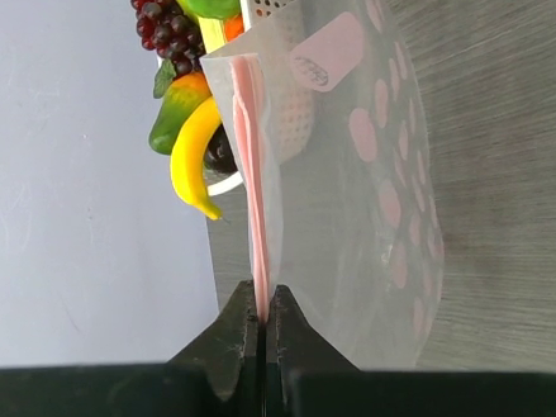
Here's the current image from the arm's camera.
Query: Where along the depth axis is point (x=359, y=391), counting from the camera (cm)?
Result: 3.4 cm
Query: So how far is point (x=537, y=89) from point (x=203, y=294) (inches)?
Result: 26.8 in
